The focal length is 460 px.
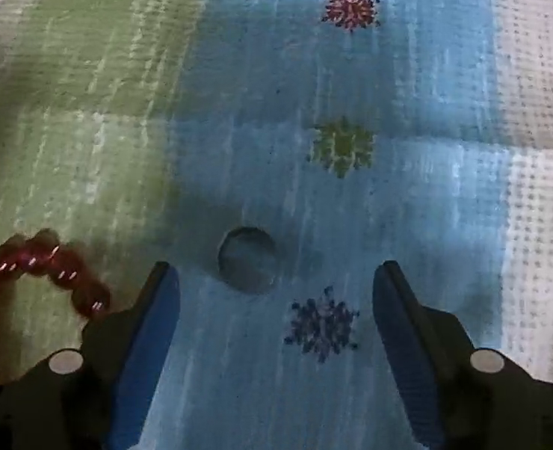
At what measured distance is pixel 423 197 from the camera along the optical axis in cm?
14.5

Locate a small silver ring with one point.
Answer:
[247,260]

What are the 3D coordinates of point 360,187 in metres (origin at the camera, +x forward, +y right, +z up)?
(0.147, 0.027, 0.012)

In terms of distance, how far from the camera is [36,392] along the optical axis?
7.1 cm

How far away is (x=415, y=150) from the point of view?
5.84 inches

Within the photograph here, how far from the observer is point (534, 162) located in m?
0.145

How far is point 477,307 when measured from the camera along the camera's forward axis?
0.137m

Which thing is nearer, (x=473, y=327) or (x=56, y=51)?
(x=473, y=327)

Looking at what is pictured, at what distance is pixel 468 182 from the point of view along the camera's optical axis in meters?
0.145

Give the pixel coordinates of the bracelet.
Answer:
[22, 285]

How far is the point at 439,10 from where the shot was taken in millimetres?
159

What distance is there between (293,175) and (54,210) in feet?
0.281

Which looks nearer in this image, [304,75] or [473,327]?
[473,327]

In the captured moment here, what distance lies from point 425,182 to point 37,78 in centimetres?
15.4

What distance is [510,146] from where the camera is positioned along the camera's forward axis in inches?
5.76

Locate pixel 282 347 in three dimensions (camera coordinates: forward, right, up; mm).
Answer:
(138, 2, -38)

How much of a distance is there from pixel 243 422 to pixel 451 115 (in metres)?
0.124

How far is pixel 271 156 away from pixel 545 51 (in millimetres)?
120
